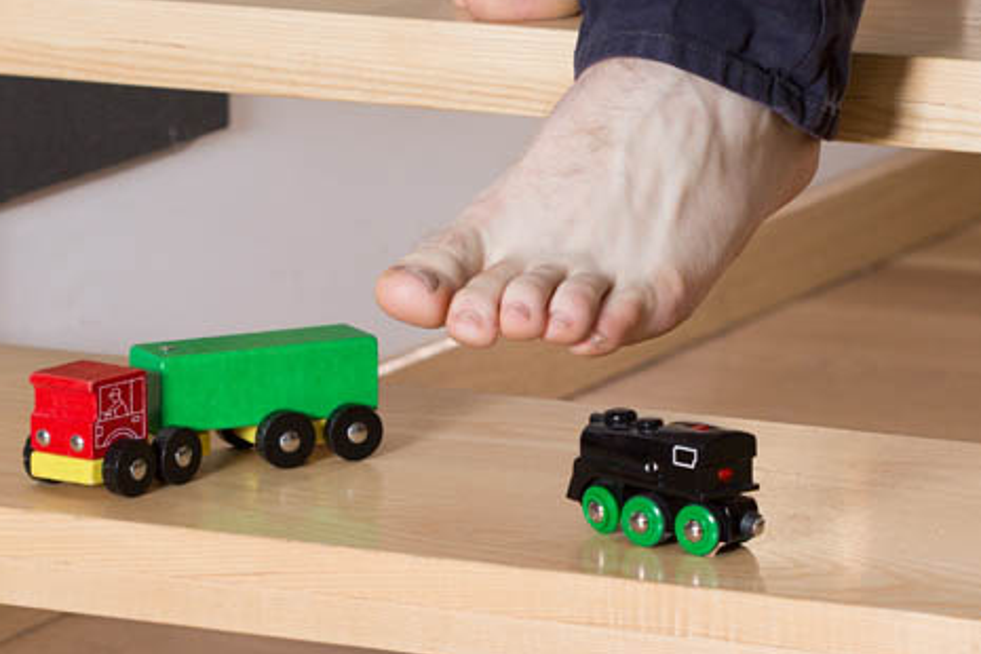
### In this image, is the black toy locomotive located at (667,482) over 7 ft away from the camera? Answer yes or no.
No

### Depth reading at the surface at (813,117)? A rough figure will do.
5 ft.

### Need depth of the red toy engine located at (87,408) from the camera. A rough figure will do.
It's 5 ft away.

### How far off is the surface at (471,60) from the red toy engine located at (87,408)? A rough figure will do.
It comes to 1 ft.

